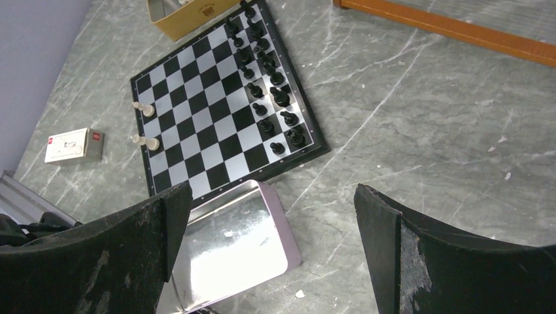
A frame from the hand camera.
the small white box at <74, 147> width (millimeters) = 59
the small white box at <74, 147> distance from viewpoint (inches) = 19.9
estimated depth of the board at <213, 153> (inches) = 16.3
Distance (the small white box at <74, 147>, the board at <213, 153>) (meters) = 0.289
